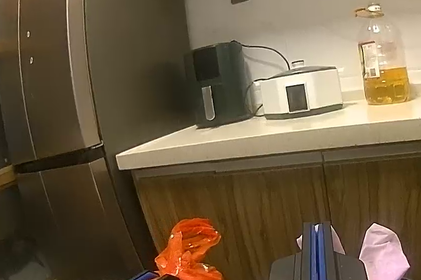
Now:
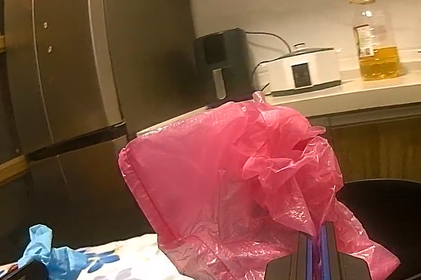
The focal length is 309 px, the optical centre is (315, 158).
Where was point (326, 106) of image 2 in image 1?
[320, 140]
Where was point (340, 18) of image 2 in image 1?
[345, 32]
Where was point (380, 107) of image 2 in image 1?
[382, 143]
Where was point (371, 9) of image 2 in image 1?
[379, 23]
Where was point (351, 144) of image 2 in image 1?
[346, 185]
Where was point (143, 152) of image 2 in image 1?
moved
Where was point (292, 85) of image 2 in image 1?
[287, 109]
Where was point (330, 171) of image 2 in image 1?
moved
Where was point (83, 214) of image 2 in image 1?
[65, 234]
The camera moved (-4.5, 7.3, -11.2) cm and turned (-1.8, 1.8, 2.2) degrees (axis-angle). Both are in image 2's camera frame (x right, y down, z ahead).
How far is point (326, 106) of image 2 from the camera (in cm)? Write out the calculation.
Match in image 1: (320, 140)
Lens distortion: small
Without the rotation = (320, 140) rotated by (1.8, -1.8, -2.2) degrees = (309, 130)
Shift in y = 130 - 106 = 24 px
Pixels from centre = 130 - 158 = -28 px
Depth = (focal length * move down - pixels from centre * move ahead) / shift = (309 * 7.3 - (-28) * (-11.2)) / 24 = (2255.7 - 313.6) / 24 = 1942.1 / 24 = 80.9 cm
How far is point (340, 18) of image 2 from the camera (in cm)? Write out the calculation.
Match in image 1: (345, 32)
Lens distortion: too large to triangulate
Depth by eye: about 124.1 cm
